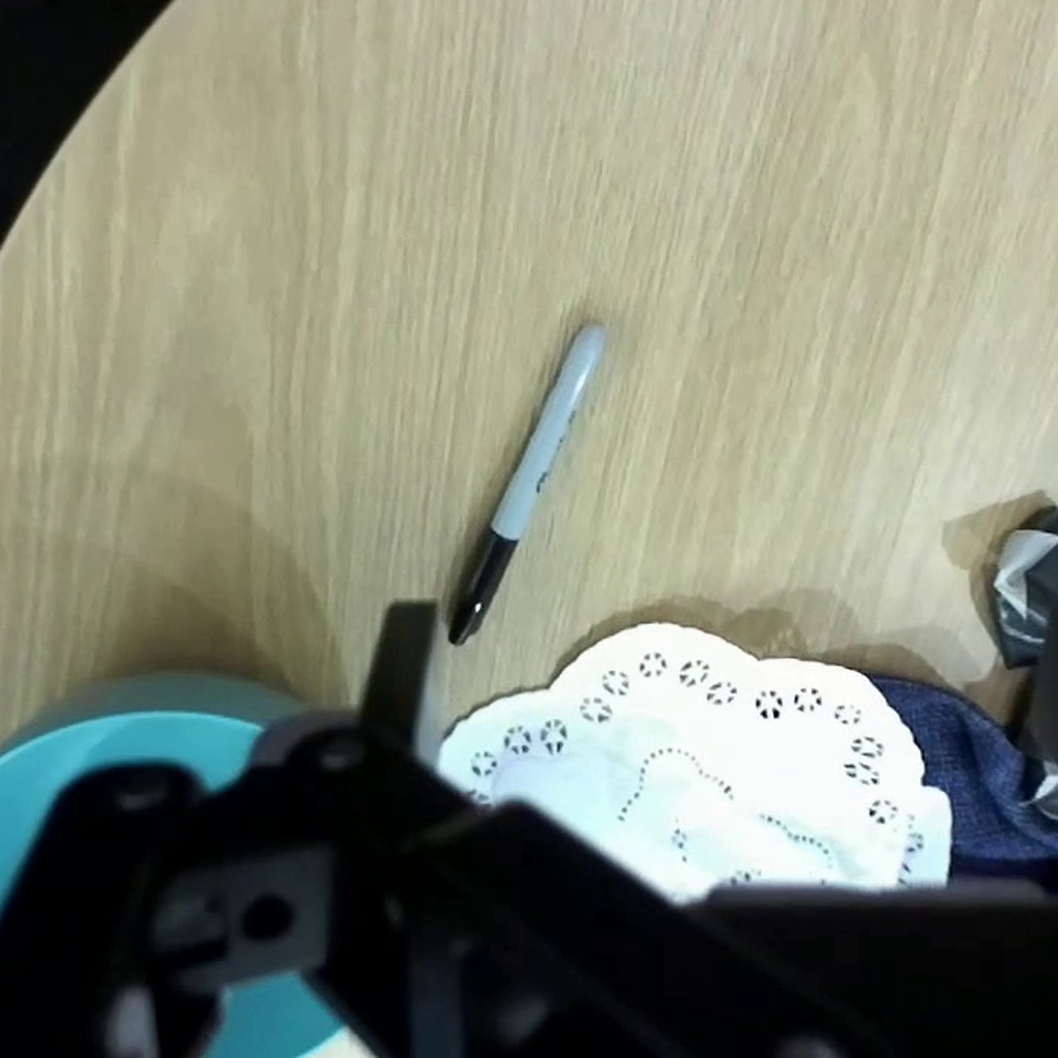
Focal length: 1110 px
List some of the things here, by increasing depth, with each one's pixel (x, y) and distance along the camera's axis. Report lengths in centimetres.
1. gray marker pen: [482, 580]; 42.1 cm
2. white paper doily: [698, 763]; 47.1 cm

